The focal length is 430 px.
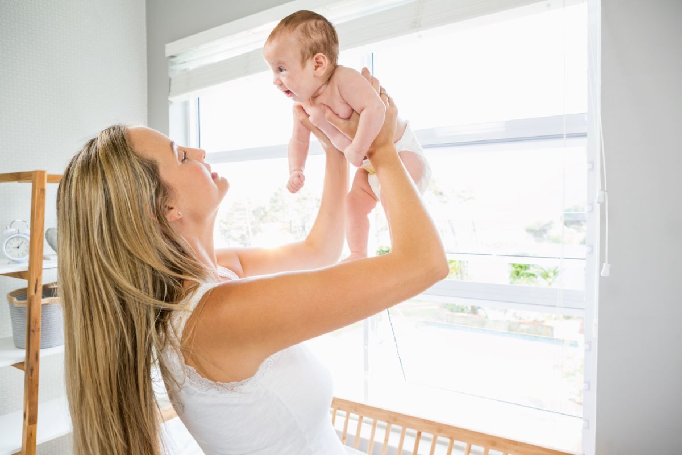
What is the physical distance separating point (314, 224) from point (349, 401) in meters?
0.95

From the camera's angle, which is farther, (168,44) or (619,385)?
(168,44)

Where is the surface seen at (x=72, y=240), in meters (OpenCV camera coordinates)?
(-0.50, 0.02, 0.81)

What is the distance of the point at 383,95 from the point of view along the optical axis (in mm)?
1034

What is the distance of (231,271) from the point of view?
117 cm

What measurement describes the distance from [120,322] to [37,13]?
2457 millimetres

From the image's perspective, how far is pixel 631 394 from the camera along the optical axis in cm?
133

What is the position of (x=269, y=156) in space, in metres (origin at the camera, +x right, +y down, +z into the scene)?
(-0.42, -0.42, 2.51)

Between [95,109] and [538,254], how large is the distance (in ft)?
8.65

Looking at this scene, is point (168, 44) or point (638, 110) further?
point (168, 44)

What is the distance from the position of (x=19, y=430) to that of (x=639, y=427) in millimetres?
2531

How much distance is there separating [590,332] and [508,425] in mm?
590

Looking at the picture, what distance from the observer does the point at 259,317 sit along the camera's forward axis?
28.3 inches

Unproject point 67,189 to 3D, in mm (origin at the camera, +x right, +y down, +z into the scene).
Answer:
(-515, -71, 812)

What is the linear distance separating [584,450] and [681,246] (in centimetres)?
76

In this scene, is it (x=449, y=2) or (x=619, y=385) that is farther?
(x=449, y=2)

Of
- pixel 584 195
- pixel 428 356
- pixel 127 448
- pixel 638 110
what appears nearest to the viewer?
pixel 127 448

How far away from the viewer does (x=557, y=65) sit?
1644 millimetres

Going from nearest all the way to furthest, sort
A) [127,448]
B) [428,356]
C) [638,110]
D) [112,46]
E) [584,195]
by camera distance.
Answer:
[127,448] < [638,110] < [584,195] < [428,356] < [112,46]

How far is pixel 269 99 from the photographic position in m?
2.58

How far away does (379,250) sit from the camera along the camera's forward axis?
2.17 meters

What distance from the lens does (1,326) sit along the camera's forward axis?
7.36 ft

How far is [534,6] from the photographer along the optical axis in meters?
1.52
